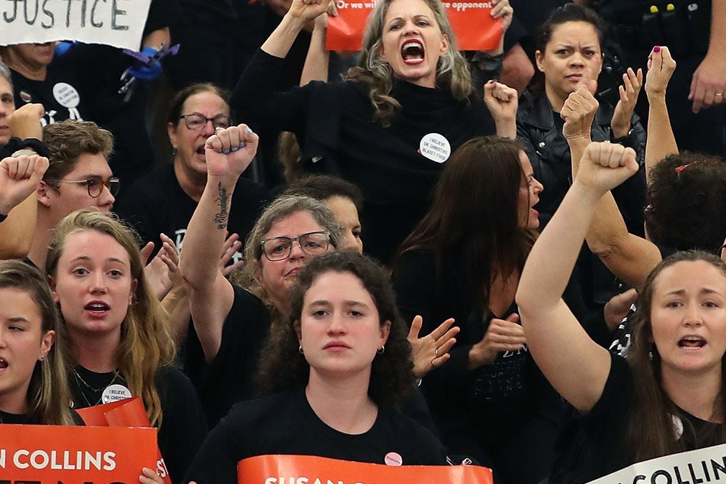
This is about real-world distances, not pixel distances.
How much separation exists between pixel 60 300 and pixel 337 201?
2146mm

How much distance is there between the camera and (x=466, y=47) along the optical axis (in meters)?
14.1

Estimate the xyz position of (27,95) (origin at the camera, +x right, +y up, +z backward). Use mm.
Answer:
(-1412, 618, -13750)

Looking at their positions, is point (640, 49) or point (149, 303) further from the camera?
point (640, 49)

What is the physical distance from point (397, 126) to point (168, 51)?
2.31 metres

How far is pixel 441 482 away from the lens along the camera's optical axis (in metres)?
8.55

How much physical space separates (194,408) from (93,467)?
1004 millimetres

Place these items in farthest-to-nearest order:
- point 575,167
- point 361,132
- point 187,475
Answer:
point 361,132 > point 575,167 > point 187,475

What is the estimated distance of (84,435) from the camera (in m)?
8.44

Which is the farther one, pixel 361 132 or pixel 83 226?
pixel 361 132

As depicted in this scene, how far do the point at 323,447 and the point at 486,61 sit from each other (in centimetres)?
587

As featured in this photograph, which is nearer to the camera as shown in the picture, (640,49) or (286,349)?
(286,349)

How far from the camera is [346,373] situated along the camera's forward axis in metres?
8.66

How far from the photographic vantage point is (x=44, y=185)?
11632mm

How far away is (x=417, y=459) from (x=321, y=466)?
41 cm

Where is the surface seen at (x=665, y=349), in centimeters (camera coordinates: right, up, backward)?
(81, -29, -874)

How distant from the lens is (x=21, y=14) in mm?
13754

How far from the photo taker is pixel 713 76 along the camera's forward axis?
14036mm

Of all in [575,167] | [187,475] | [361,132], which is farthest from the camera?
[361,132]

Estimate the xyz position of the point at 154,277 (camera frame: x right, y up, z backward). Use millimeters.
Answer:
(-700, -118, -10936)

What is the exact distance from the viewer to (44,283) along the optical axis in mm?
8883

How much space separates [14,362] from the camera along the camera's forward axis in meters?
8.58

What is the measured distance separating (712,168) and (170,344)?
236cm
